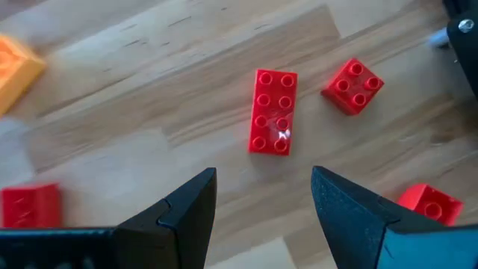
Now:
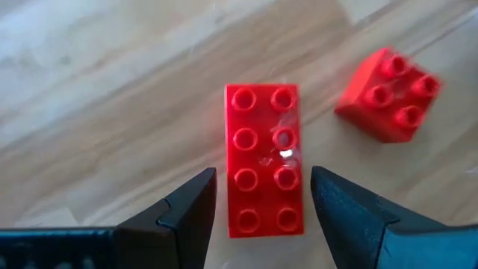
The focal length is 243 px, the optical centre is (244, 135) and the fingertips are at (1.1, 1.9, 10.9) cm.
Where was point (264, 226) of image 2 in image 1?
[267, 147]
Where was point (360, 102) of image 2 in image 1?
[332, 88]
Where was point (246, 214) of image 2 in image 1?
[258, 139]
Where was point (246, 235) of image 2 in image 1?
[257, 150]
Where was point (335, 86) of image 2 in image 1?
[323, 76]
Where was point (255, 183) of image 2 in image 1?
[266, 124]
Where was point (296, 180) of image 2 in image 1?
[288, 125]
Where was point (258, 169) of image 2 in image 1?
[270, 116]
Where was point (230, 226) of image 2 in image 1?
[249, 146]
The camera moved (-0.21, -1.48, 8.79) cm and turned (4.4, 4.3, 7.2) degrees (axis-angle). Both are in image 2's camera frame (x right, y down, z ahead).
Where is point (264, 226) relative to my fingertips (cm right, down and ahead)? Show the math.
Match in image 1: (267, 147)
Lens distortion: small
Corrected for the turn = (267, 147) rotated by (-4.4, -4.3, -7.2) degrees = (251, 164)
Parallax in y = 164 - 226 = -62 px
Pixels from centre = 164 - 135 = 29 px
Depth = (focal length * move down - pixels from centre * move ahead) / parallax = (243 * (-1.48) - 29 * 8.79) / (-62) = (-359.64 - 254.91) / (-62) = -614.55 / (-62) = 9.9 cm
Right of the camera = (x - centre x) * depth / focal length = (264 - 244) * 9.9 / 243 = 0.8 cm
Down from the camera = (y - centre y) * depth / focal length = (226 - 135) * 9.9 / 243 = 3.7 cm
Offset = (right, down, depth) - fingertips = (0.8, 3.7, 9.9) - (1.1, 1.9, 10.9) = (-0.3, 1.8, -1.0) cm
Would closing now pinch that exact spot? maybe
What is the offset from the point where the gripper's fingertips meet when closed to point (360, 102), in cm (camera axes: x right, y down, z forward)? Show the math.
Match in image 1: (332, 88)
Lens distortion: small
Corrected for the turn = (332, 88) rotated by (-4.4, -4.3, -7.2) degrees = (306, 99)
Parallax in x = 306 - 360 = -54 px
Pixels from centre = 306 - 244 = 62 px
Depth = (focal length * move right - pixels from centre * move ahead) / parallax = (243 * (-0.21) - 62 * 8.79) / (-54) = (-51.03 - 544.98) / (-54) = -596.01 / (-54) = 11.0 cm
Right of the camera = (x - centre x) * depth / focal length = (360 - 244) * 11.0 / 243 = 5.3 cm
Down from the camera = (y - centre y) * depth / focal length = (102 - 135) * 11.0 / 243 = -1.5 cm
Offset = (right, down, depth) - fingertips = (5.3, -1.5, 11.0) - (1.1, 1.9, 10.9) = (4.2, -3.4, 0.1) cm
Would closing now pinch that exact spot? no
